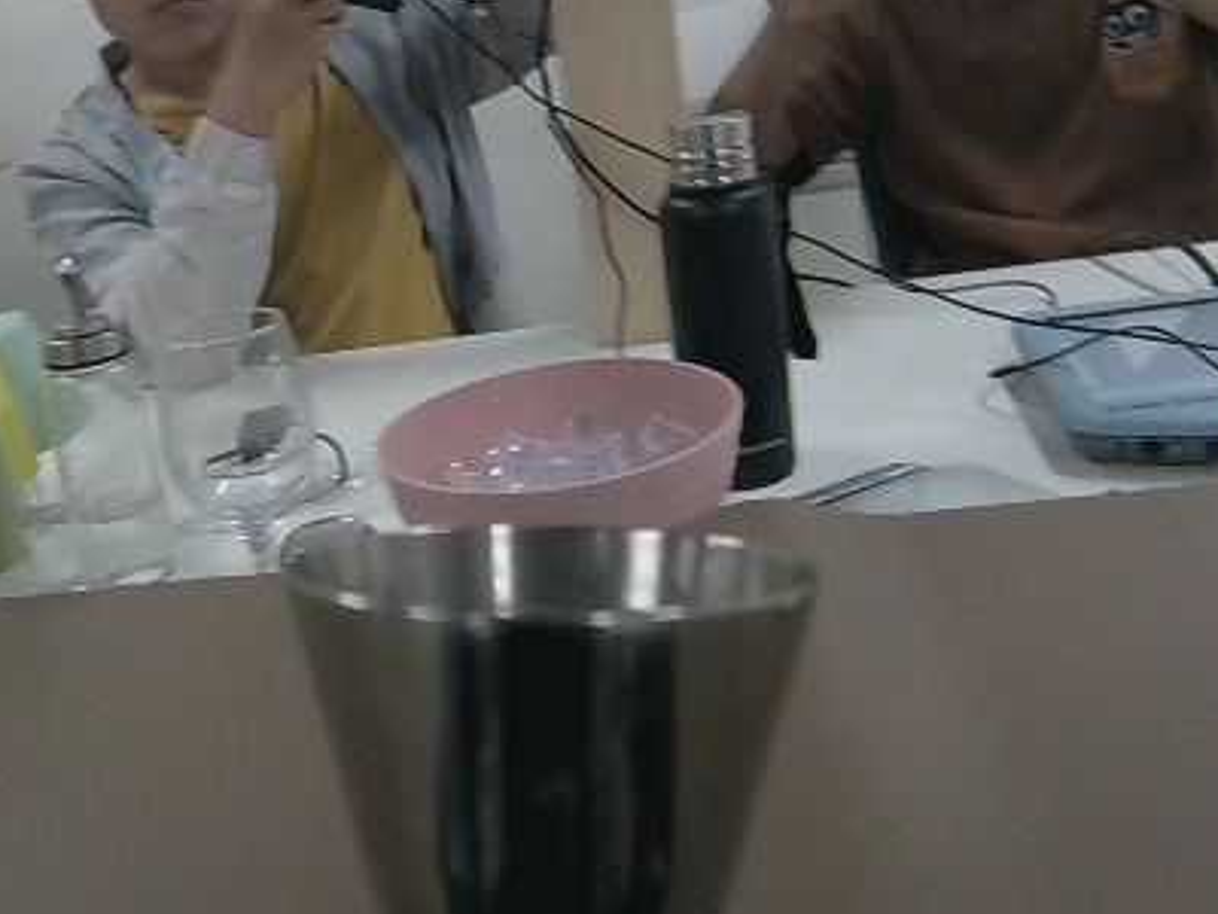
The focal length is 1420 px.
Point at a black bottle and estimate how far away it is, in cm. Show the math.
Pixel: (720, 208)
Opposite edges: (670, 306), (783, 297)
Apparent size = sqrt((783 - 670)**2 + (306 - 297)**2) = 113 px
Physical size ~ 7.0 cm
Distance from the camera = focal length * physical size / apparent size = 1420 * 7.0 / 113 = 88.0 cm
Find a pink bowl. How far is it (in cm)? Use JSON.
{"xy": [449, 428], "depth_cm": 83.5}
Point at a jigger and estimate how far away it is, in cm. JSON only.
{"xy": [552, 702], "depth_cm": 11.1}
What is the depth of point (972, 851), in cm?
37.3
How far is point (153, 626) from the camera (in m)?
0.595
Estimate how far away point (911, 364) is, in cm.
102.8
